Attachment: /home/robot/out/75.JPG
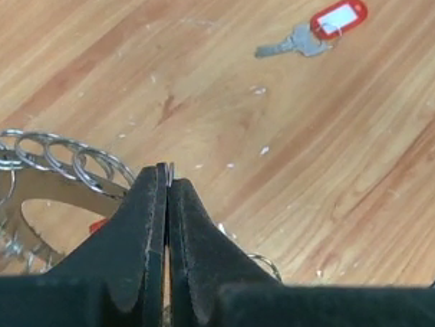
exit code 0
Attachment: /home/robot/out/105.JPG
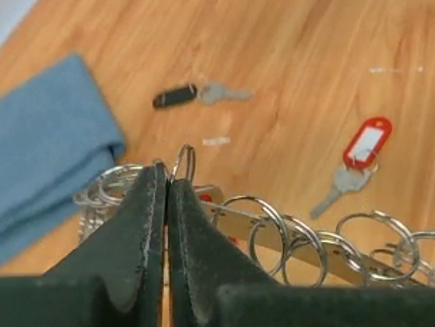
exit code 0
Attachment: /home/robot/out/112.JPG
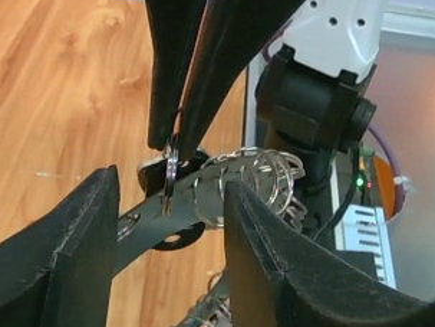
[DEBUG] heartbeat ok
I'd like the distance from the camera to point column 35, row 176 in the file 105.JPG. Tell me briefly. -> Depth: 518 mm.
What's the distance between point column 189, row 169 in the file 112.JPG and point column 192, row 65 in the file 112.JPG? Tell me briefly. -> roughly 41 mm
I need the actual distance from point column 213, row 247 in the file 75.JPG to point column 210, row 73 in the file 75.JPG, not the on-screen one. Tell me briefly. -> I get 305 mm.
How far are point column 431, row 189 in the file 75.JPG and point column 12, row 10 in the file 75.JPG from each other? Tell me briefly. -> approx 316 mm
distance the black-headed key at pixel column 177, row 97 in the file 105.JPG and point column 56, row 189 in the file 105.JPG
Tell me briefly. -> Around 141 mm.
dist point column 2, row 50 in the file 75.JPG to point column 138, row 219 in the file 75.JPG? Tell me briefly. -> Estimated: 307 mm.
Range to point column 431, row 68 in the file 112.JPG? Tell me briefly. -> That's 681 mm.
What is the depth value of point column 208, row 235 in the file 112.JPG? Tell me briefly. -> About 484 mm from the camera.
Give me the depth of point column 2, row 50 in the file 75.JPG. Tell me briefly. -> About 369 mm.
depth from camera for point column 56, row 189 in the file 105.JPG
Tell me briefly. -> Close to 499 mm.
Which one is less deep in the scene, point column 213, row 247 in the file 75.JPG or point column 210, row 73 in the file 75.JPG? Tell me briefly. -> That would be point column 213, row 247 in the file 75.JPG.
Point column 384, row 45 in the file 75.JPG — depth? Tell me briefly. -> Roughly 417 mm from the viewpoint.
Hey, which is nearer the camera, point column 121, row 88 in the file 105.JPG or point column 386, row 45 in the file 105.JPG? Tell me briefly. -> Going with point column 386, row 45 in the file 105.JPG.
